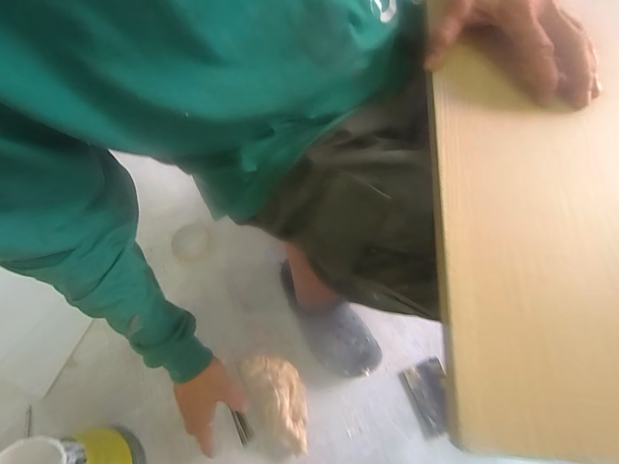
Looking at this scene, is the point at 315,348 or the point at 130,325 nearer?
the point at 130,325

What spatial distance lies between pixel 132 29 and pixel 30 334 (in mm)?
703

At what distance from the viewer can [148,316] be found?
360 mm

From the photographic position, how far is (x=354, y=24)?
279 millimetres

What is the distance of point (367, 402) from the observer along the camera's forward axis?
57.1 centimetres

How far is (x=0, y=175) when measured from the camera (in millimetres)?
200

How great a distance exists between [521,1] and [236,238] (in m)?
0.576

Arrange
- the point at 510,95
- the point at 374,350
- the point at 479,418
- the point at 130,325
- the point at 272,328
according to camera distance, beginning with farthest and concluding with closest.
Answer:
the point at 272,328
the point at 374,350
the point at 130,325
the point at 510,95
the point at 479,418

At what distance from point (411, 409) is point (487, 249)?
1.434 feet

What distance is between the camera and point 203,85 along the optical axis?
9.24 inches

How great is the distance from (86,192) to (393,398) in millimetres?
565

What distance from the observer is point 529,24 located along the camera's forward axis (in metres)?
0.271

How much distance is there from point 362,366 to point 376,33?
0.492 m

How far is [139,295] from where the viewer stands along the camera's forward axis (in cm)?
35.1

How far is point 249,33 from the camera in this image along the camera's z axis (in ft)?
0.782

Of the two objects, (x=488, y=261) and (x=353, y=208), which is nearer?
(x=488, y=261)

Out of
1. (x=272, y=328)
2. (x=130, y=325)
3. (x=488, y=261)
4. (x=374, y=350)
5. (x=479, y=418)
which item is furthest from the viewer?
(x=272, y=328)

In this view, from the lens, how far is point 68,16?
156mm

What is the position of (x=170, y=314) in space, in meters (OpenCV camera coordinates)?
(-0.172, 0.103, 0.391)

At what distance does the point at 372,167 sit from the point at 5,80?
0.252 m

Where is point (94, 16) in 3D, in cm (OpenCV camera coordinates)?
(-11.1, -11.1, 16.2)

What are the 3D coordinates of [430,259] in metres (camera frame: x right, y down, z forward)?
(0.110, 0.025, 0.287)

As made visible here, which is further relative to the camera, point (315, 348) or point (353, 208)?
point (315, 348)
